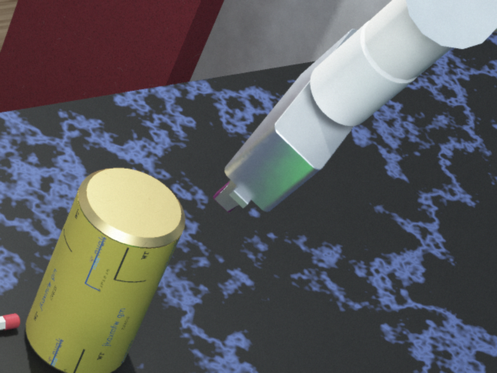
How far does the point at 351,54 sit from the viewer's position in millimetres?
1046

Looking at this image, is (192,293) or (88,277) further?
(192,293)

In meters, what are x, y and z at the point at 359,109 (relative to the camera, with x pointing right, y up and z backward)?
(0.062, 0.043, -1.063)

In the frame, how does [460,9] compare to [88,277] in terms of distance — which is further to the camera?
[88,277]

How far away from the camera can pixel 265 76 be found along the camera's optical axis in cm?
147.0

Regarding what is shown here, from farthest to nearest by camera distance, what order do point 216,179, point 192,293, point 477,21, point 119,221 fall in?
point 216,179
point 192,293
point 119,221
point 477,21

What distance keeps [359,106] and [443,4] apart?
10.3 centimetres

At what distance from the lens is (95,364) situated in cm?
115.6

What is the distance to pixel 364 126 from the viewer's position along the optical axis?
4.815 ft

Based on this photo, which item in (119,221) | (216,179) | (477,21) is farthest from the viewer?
(216,179)

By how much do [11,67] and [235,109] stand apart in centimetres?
109.1

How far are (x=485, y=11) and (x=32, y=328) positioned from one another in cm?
36.4

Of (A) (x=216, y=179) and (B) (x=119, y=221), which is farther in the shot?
(A) (x=216, y=179)

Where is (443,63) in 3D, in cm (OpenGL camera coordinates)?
(16.2, 10.2, -157.3)

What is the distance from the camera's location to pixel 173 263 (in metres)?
1.273

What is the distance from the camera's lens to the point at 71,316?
113.2 cm

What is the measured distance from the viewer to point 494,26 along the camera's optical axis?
97.1cm

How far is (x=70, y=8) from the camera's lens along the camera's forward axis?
7.688ft

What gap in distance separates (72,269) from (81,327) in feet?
0.132

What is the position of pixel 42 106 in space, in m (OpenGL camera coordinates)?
(-0.146, 0.056, -1.347)

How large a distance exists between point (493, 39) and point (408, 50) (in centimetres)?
62.5

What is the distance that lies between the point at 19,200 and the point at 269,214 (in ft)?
0.612

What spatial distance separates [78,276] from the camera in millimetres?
1115
